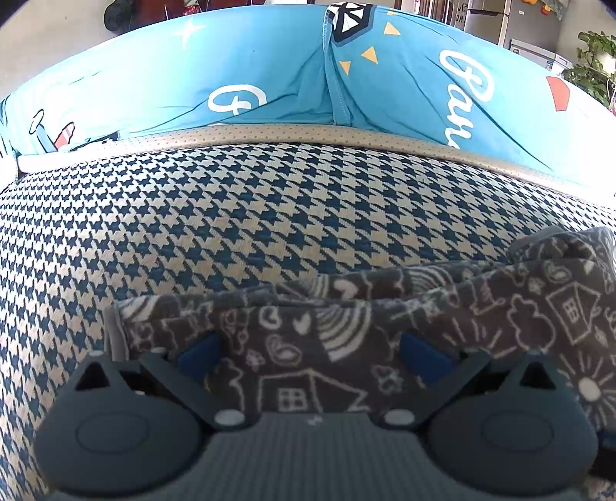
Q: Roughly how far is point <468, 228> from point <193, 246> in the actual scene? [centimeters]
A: ~22.9 centimeters.
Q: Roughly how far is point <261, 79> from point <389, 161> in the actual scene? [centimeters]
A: ~17.9 centimeters.
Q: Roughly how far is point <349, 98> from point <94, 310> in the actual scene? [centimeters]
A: ~33.3 centimeters.
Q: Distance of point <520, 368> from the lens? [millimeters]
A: ~71 millimeters.
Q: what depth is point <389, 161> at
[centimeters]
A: ~28.3 centimeters.
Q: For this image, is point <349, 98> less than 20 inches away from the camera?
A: Yes.
